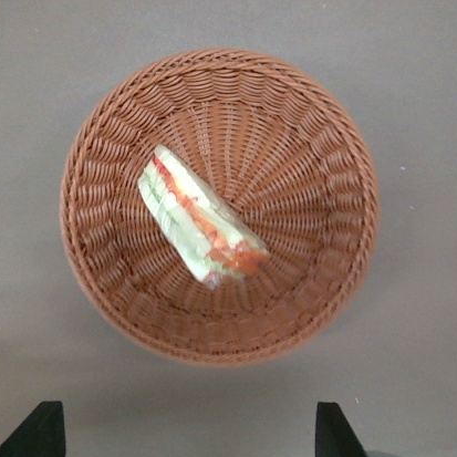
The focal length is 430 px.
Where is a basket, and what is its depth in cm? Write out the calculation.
Position in the image: (106, 288)
Endpoints: (107, 95), (330, 319)
Apparent span = √((330 − 107)² + (319 − 95)²) = 316 px
Actual span ≈ 28.8 cm
Distance from the camera = focal length × actual span / apparent span = 430 × 28.8 / 316 = 39.2 cm
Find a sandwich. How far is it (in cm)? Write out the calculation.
Position in the image: (198, 219)
Endpoints: (170, 243), (218, 197)
Apparent span = √((218 − 170)² + (243 − 197)²) = 66 px
Actual span ≈ 5.6 cm
Distance from the camera = focal length × actual span / apparent span = 430 × 5.6 / 66 = 36.5 cm
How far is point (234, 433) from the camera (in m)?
0.53
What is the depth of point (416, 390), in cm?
51.3
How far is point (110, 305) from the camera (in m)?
0.42
